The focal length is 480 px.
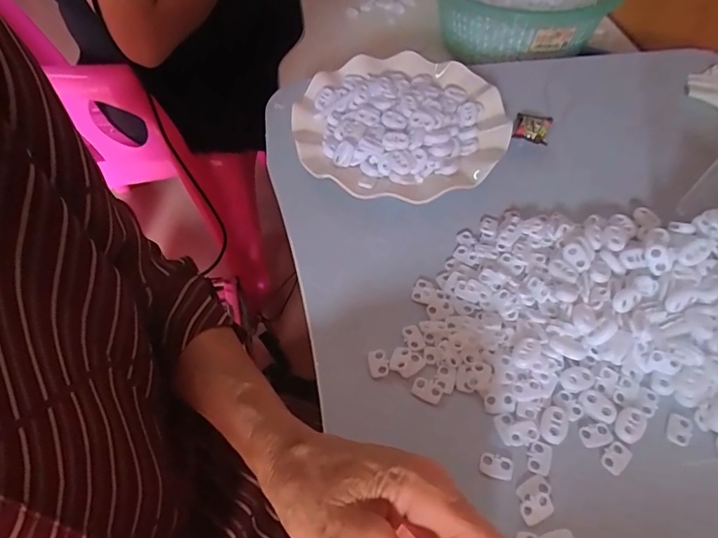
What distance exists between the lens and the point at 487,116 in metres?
0.424

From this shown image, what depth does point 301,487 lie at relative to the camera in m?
0.217

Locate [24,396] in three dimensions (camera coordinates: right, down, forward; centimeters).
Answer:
(-14.0, 5.3, 20.3)

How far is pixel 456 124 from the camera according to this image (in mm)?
416

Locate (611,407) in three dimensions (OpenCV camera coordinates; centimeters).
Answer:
(15.1, 8.2, 28.8)

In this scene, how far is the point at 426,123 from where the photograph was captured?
0.400 meters

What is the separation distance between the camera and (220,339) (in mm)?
321

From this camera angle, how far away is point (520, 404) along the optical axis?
289 mm

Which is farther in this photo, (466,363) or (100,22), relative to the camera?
(100,22)

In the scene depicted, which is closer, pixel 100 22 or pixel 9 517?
pixel 9 517

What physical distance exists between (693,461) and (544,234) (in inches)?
6.57

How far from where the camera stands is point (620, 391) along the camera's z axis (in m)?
0.295

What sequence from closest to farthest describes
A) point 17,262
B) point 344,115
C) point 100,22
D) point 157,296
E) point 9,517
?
point 9,517 < point 17,262 < point 157,296 < point 344,115 < point 100,22

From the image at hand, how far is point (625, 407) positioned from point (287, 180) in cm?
30.3

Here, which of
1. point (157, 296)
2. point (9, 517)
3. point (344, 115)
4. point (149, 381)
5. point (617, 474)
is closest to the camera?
point (9, 517)

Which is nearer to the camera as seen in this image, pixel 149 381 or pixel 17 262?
pixel 17 262

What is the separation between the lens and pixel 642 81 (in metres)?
0.476

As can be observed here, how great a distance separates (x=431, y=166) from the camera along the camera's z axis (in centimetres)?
39.0

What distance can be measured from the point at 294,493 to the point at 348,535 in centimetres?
3.3

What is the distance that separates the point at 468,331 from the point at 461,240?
0.264ft

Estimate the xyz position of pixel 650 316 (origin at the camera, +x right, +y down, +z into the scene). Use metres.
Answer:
(0.189, 0.031, 0.314)

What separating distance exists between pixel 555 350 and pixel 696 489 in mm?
101

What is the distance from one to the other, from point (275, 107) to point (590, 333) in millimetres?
345
